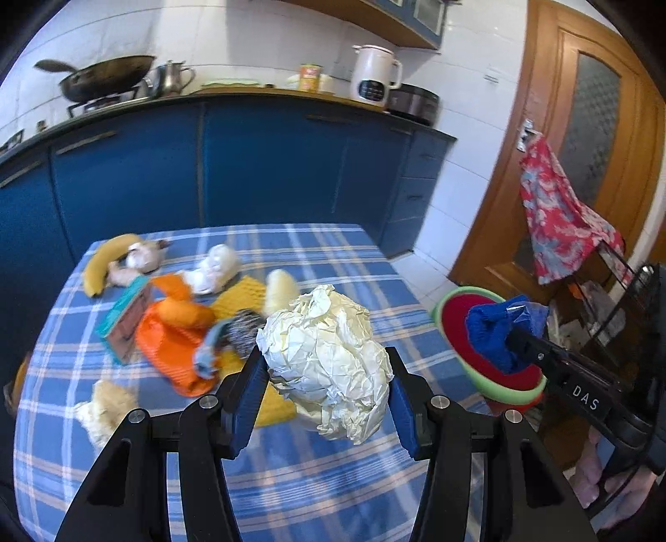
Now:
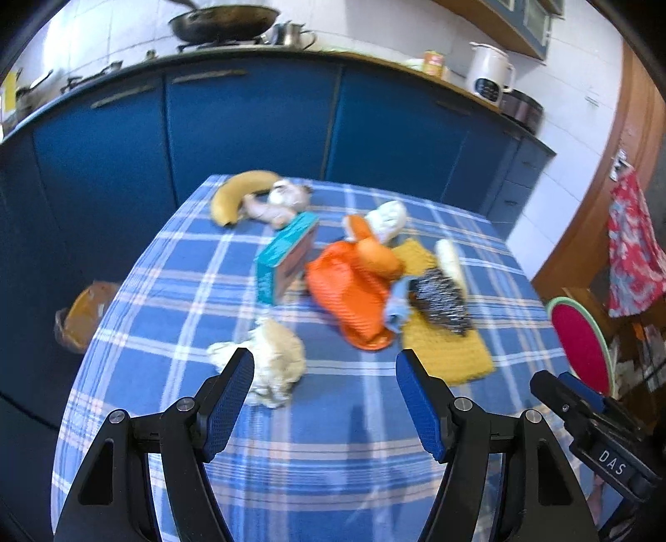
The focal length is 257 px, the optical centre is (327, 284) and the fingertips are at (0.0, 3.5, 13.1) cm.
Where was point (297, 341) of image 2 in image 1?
[127, 397]
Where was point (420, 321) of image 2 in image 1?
[235, 364]
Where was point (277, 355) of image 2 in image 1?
[102, 410]
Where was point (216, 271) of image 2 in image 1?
[87, 341]
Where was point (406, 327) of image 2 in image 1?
[219, 371]
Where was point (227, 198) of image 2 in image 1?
[93, 269]
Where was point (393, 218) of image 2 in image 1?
[217, 262]
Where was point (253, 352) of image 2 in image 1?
[93, 408]
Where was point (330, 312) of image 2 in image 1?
[157, 367]
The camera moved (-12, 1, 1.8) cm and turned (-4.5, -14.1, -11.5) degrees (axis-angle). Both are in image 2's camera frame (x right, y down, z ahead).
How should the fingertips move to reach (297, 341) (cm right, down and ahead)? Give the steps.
Match in image 1: (127, 397)
Lens distortion: too large to triangulate
Depth: about 17.4 cm
Right of the camera = (x - centre x) * depth / focal length = (297 - 327) * 17.4 / 257 = -2.0 cm
Down from the camera = (y - centre y) * depth / focal length = (341 - 284) * 17.4 / 257 = 3.9 cm
From the fingertips = (right, down, depth) - fingertips = (-2.0, 3.9, 17.4) - (0.0, 3.5, 13.1) = (-2.0, 0.4, 4.3) cm
Would the fingertips close on that exact spot? no
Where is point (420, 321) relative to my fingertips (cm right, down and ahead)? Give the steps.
Match in image 1: (235, 364)
Lens distortion: too large to triangulate
Depth: about 21.5 cm
Right of the camera: about 8.2 cm
Down from the camera: about 3.2 cm
From the fingertips = (right, down, depth) - fingertips = (8.2, 3.2, 21.5) - (0.0, 3.5, 13.1) = (8.2, -0.3, 8.4) cm
Would the fingertips close on that exact spot? no
